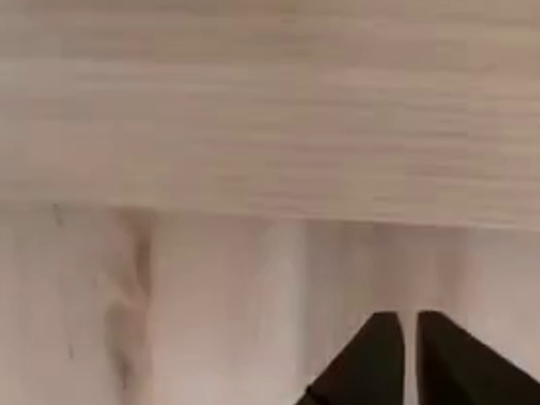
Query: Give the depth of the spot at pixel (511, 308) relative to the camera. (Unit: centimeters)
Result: It's roughly 20.5 cm from the lens.
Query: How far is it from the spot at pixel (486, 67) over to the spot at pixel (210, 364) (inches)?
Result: That's roughly 4.6 in.
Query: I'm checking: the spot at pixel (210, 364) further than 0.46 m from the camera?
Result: No.
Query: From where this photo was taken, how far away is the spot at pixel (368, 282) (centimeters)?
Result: Approximately 20.0 cm.
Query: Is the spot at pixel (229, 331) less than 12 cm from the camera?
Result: No.
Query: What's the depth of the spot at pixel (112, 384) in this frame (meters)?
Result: I'd say 0.194 m.
